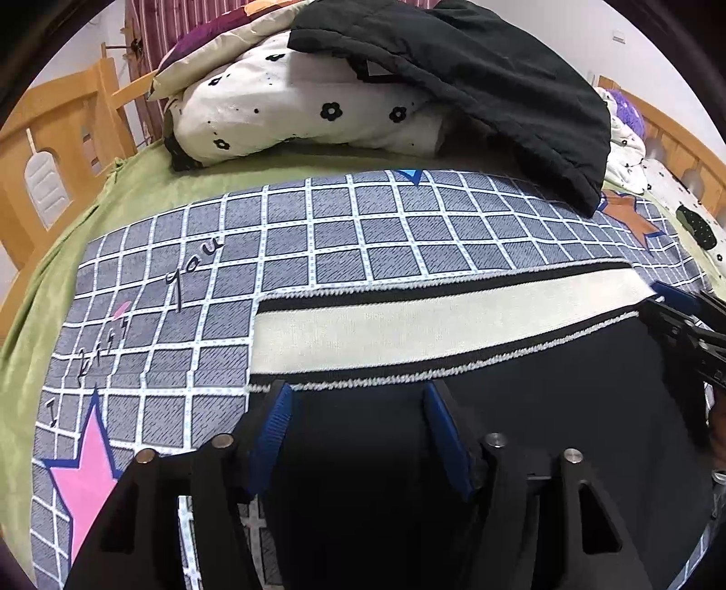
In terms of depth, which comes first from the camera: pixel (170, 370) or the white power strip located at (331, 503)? not in view
Where in the image can you see a grey checked blanket? (363, 227)
